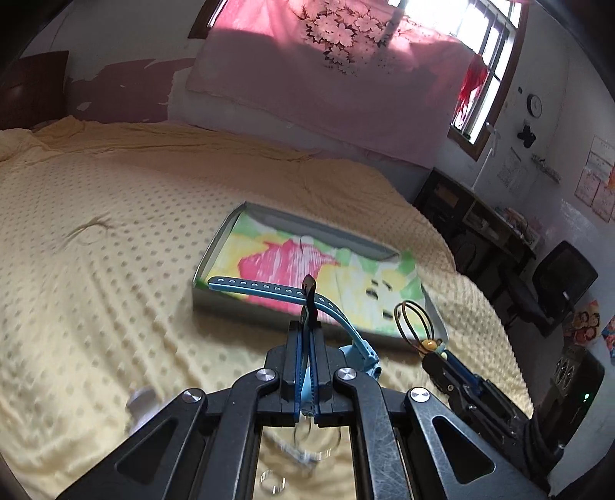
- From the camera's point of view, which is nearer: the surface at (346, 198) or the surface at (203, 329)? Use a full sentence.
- Depth-wise, of the surface at (346, 198) and the surface at (203, 329), the nearer is the surface at (203, 329).
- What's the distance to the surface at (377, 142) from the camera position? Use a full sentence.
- The distance from the camera to the surface at (377, 142) comes out to 1034 mm.
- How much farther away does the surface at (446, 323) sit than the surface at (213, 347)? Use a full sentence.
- Along the optical axis, the surface at (446, 323) is offset behind the surface at (213, 347) by 166 mm.
